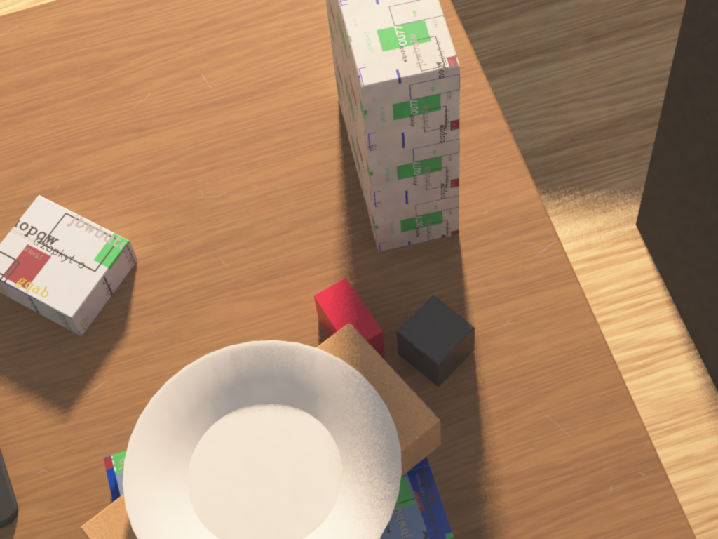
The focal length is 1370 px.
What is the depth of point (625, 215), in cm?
189.0
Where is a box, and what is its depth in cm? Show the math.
Location: (62, 264)
Endpoints: (7, 236), (113, 293)
Size in pixels = √((113 − 7)² + (293 − 236)²) = 120 px
Actual size ≈ 8.9 cm
Distance from the camera = focal length × actual size ÷ size in pixels = 1370 × 8.9 ÷ 120 = 101.6 cm
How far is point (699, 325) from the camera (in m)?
1.749
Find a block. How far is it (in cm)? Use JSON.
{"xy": [347, 309], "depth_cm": 96.0}
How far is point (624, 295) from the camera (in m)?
1.832
